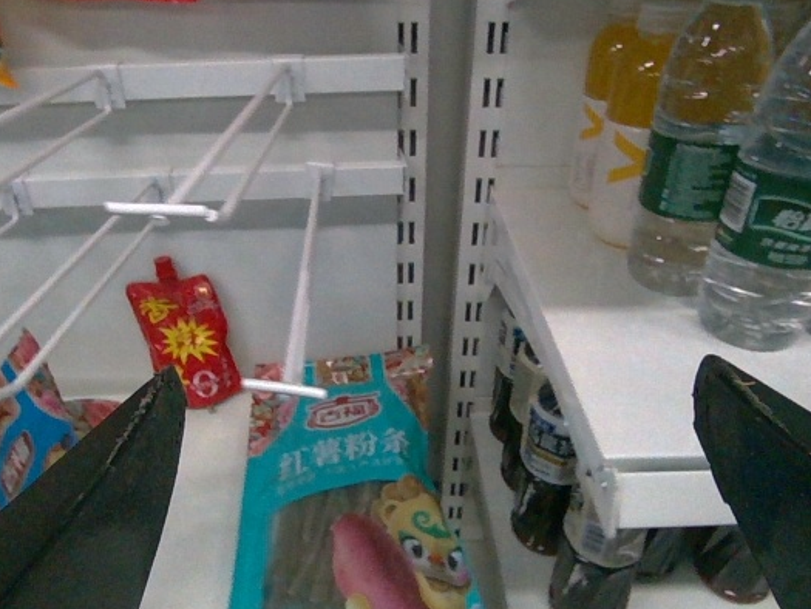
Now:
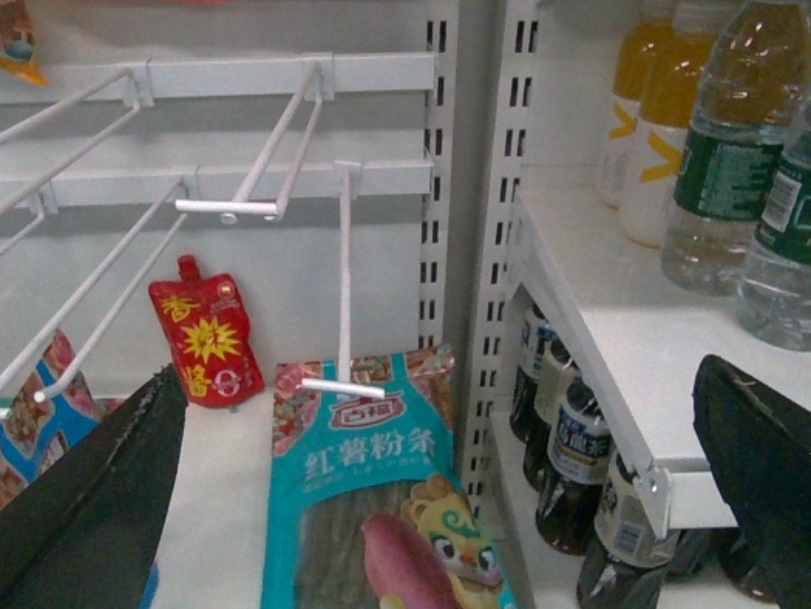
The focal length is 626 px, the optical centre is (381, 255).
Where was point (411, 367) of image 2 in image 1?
[389, 367]
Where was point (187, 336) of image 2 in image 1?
[165, 337]
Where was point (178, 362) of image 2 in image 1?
[156, 363]
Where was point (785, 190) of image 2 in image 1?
[740, 191]
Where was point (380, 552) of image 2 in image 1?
[349, 552]
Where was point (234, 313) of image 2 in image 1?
[211, 313]
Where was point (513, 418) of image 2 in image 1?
[492, 418]
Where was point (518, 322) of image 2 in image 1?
[495, 322]
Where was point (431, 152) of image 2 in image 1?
[405, 153]
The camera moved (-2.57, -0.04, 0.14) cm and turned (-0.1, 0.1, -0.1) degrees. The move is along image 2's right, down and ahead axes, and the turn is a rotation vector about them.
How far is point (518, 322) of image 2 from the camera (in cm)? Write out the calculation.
In image 1: (495, 322)
Lens distortion: small
Without the rotation = (495, 322) rotated by (0.1, -0.1, 0.1) degrees = (494, 321)
Shift in x = 494 - 518 = -24 px
Pixels from centre = 494 - 381 = 113 px
Depth = (focal length * move right - pixels from centre * move ahead) / shift = (626 * (-2.57) - 113 * 0.14) / (-24) = (-1608.82 - 15.82) / (-24) = -1624.64 / (-24) = 67.7 cm
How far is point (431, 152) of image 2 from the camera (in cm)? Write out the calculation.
In image 1: (405, 153)
Lens distortion: small
Without the rotation = (405, 153) rotated by (0.1, -0.1, 0.1) degrees = (404, 152)
Shift in x = 404 - 431 = -27 px
Pixels from centre = 404 - 381 = 23 px
Depth = (focal length * move right - pixels from centre * move ahead) / shift = (626 * (-2.57) - 23 * 0.14) / (-27) = (-1608.82 - 3.22) / (-27) = -1612.04 / (-27) = 59.7 cm
